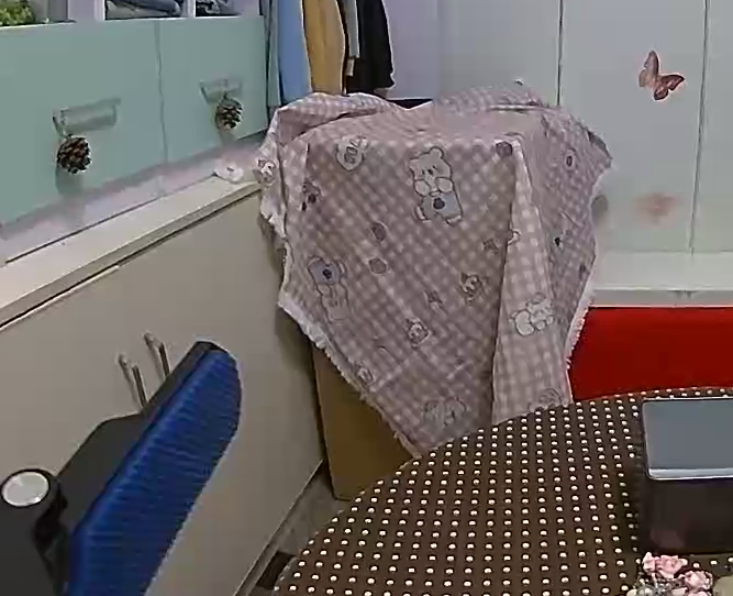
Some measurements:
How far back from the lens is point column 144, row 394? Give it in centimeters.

Roughly 90cm.

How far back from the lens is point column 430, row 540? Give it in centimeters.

Roughly 44cm.

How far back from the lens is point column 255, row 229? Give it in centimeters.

Roughly 120cm.

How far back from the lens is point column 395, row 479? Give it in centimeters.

Roughly 50cm.

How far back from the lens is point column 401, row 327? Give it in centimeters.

Roughly 126cm.

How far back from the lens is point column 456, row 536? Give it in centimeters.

Roughly 44cm.

